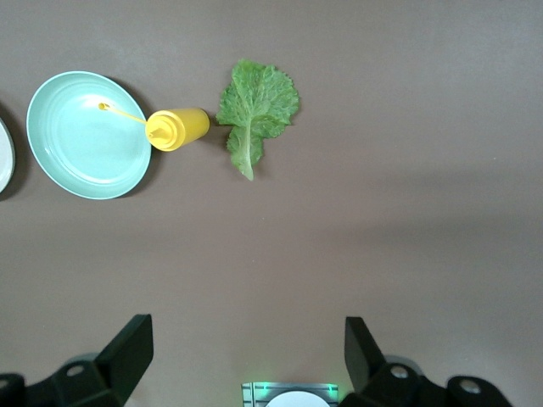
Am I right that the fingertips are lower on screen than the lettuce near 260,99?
yes
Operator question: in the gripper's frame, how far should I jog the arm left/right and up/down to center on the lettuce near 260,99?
left: 0.5 cm, up: 17.8 cm
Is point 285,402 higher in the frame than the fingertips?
no
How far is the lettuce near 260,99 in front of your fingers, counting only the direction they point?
34.7 cm
